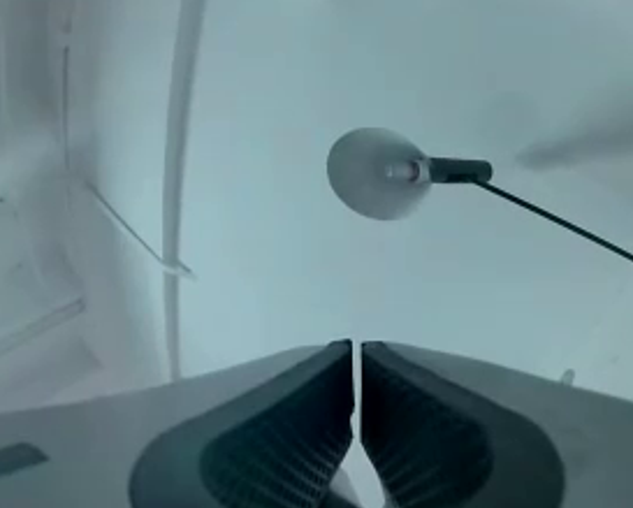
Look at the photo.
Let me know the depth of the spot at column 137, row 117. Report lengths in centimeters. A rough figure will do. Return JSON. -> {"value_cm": 117}
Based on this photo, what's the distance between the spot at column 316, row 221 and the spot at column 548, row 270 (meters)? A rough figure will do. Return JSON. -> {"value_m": 0.57}
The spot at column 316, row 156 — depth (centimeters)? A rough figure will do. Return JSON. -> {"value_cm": 85}
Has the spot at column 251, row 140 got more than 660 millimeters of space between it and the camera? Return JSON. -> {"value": true}
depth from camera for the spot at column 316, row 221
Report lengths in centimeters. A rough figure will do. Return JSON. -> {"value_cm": 94}
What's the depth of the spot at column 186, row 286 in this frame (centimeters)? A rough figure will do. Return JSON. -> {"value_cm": 157}
